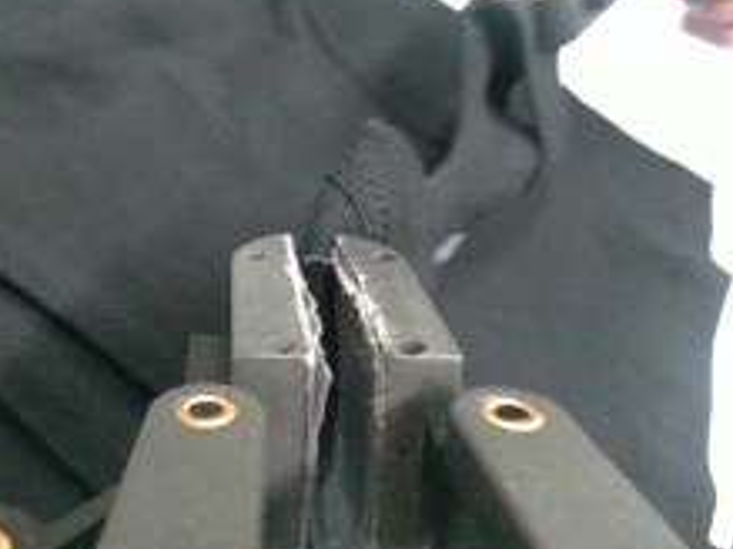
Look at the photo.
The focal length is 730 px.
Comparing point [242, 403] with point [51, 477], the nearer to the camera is point [242, 403].
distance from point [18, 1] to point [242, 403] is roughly 208 mm
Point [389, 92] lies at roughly 293 mm from the camera.
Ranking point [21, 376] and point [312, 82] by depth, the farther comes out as point [312, 82].
